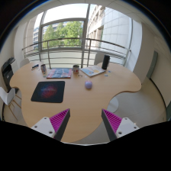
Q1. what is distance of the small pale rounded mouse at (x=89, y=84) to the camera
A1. 56.4 cm.

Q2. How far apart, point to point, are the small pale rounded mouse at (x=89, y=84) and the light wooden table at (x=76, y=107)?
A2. 21.9 cm.

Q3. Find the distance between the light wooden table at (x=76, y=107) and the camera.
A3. 42.9 cm.

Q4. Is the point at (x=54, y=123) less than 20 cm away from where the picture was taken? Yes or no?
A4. Yes.

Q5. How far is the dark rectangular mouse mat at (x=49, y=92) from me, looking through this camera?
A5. 48.9 cm.

